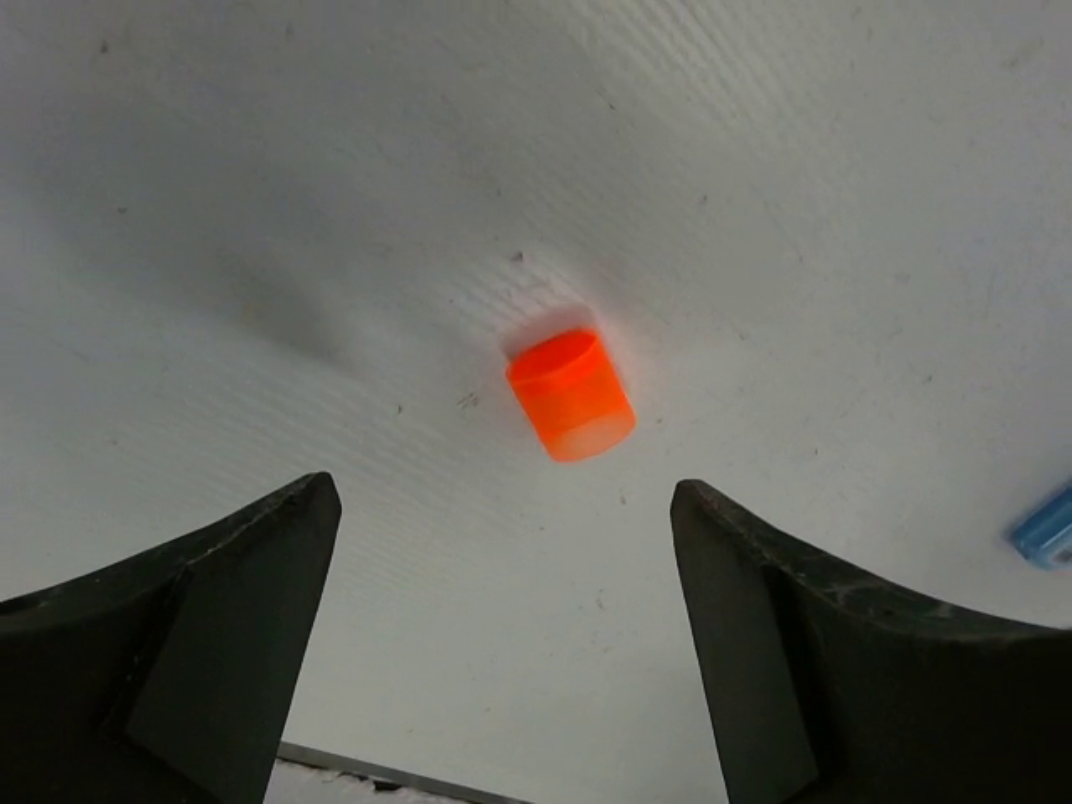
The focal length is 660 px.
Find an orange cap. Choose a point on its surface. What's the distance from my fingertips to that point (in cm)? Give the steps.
Where the fingertips would meet: at (499, 482), depth ≈ 14.9 cm
Orange cap: at (572, 394), depth ≈ 16.9 cm
Ahead = object depth - fingertip depth = 16.9 - 14.9 = 2.0 cm
Right of the fingertips ≈ 1.8 cm
Down from the fingertips ≈ -2.0 cm
Straight-line distance = √(ahead² + right² + down²) = √(2.0² + 1.8² + (-2.0)²) = 3.4 cm
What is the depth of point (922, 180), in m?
0.160
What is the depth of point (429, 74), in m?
0.134
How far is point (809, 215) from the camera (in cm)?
16.2
